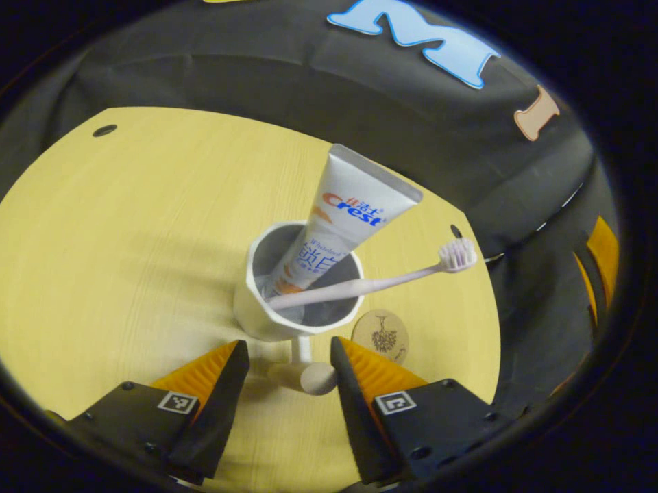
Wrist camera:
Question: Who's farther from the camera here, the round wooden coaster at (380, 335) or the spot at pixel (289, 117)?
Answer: spot at pixel (289, 117)

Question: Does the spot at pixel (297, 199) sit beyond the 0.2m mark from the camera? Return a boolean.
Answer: True

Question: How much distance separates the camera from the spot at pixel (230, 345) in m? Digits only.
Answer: 0.124

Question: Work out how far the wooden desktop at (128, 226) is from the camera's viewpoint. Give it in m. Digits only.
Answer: 0.185

